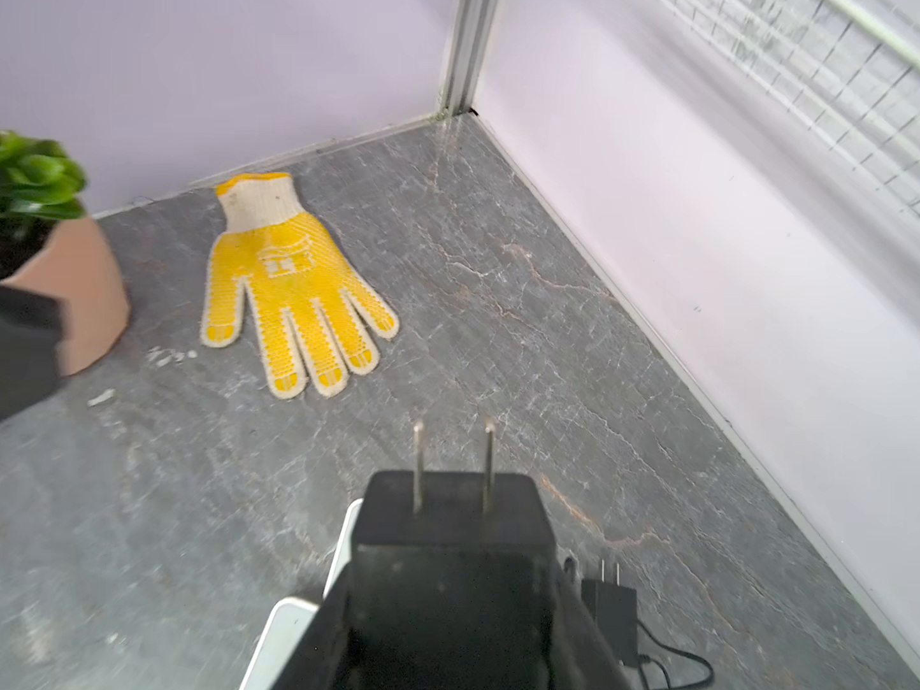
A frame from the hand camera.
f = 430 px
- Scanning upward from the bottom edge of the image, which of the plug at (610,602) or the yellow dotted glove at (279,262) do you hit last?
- The yellow dotted glove
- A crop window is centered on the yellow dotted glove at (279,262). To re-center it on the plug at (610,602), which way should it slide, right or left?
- Right
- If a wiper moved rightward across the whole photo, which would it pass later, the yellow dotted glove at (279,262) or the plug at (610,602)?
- The plug
